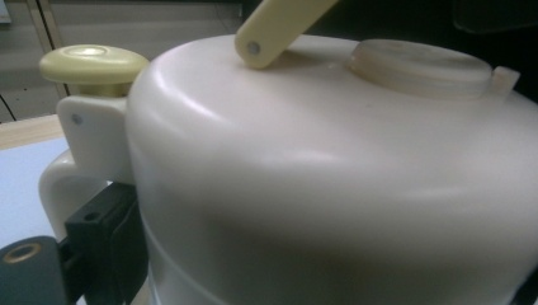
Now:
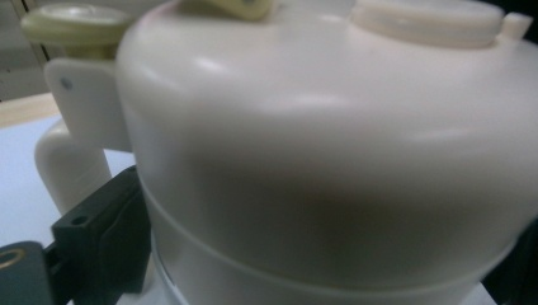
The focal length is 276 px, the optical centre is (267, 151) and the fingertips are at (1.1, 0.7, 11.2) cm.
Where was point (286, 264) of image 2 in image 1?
out of view
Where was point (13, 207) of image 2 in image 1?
[10, 229]
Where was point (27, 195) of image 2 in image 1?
[26, 216]
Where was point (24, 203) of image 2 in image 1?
[22, 225]
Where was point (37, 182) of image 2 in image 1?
[37, 207]
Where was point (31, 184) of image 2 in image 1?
[31, 206]
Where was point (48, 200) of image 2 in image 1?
[47, 226]
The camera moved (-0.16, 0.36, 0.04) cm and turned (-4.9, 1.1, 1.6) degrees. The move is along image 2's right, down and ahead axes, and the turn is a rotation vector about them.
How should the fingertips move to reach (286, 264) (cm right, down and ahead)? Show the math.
In image 1: out of view, so can't triangulate
Depth by eye ≈ 5.3 cm
Right of the camera = (x - centre x) * depth / focal length = (286 - 267) * 5.3 / 276 = 0.4 cm
Down from the camera = (y - centre y) * depth / focal length = (264 - 151) * 5.3 / 276 = 2.2 cm
Offset = (right, down, depth) - fingertips = (0.4, 2.2, 5.3) - (1.1, 0.7, 11.2) = (-0.7, 1.5, -5.9) cm
Would the fingertips close on that exact spot? no
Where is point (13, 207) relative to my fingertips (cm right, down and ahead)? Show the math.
In image 1: (10, 229)
Lens distortion: small
Without the rotation = (10, 229) rotated by (4.9, -1.1, -1.6) degrees = (8, 212)
Disparity in x = 8 - 13 = -5 px, too small to triangulate
Depth by eye ≈ 14.6 cm
Right of the camera ≈ -13.6 cm
Down from the camera ≈ 3.0 cm
Offset = (right, down, depth) - fingertips = (-13.6, 3.0, 14.6) - (1.1, 0.7, 11.2) = (-14.7, 2.3, 3.4) cm
Would the fingertips close on that exact spot? no
